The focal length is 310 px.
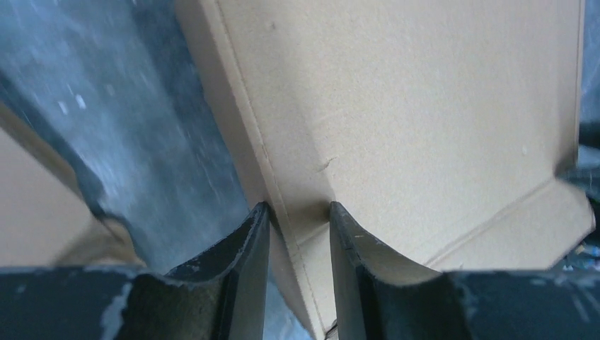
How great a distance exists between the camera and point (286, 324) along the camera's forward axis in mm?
219

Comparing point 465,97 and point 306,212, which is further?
point 465,97

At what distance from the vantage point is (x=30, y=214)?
124mm

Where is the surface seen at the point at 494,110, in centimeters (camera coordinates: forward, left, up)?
(19.1, -11.9, 3.8)

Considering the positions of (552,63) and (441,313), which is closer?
(441,313)

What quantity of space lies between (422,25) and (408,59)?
1.9 centimetres

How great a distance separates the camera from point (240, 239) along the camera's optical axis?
0.098 meters

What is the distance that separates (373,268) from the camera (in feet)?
0.238

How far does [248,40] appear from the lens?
11.7 cm

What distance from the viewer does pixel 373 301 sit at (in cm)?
5.6

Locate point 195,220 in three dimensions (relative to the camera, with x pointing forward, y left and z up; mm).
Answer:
(177, 63, -29)

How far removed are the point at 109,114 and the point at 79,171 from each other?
3.1 cm

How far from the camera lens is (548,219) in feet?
0.814

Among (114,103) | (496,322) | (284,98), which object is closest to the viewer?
(496,322)

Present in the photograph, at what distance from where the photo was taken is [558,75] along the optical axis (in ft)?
0.718

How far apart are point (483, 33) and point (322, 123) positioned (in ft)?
0.392

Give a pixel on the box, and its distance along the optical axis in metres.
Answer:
(424, 106), 0.162 metres

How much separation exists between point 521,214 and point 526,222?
0.012 metres
